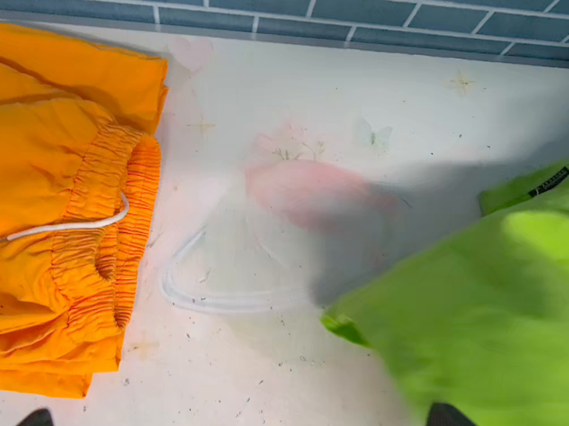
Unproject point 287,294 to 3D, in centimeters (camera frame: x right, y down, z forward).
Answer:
(0.0, 7.4, 37.2)

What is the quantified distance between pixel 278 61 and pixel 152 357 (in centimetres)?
34.2

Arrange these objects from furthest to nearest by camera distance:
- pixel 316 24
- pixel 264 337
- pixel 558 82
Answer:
pixel 558 82
pixel 316 24
pixel 264 337

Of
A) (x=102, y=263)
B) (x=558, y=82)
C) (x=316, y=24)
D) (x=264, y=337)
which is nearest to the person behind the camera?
(x=102, y=263)

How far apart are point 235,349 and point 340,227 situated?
6.20 inches

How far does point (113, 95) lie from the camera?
0.380 metres

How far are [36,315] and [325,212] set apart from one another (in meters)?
0.280

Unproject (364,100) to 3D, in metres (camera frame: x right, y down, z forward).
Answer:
(0.095, -0.129, 0.473)

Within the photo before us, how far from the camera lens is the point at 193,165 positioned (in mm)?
395

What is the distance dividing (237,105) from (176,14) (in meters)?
0.124

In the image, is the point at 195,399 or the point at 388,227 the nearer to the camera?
the point at 195,399

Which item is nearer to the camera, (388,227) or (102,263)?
(102,263)

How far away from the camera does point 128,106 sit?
1.243ft

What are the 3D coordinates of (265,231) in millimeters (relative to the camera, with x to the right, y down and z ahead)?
(-22, 18, 387)

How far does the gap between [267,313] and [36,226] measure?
8.45 inches

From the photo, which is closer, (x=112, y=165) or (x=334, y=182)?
(x=112, y=165)

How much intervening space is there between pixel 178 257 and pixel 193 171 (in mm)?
88

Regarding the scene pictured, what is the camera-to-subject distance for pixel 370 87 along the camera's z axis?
0.481m

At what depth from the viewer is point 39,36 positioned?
38.3cm

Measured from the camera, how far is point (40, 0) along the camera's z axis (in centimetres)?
39.8

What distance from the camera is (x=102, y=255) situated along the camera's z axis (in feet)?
1.015

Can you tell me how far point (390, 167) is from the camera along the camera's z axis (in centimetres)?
44.7

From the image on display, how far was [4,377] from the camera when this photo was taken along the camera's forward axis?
286 mm
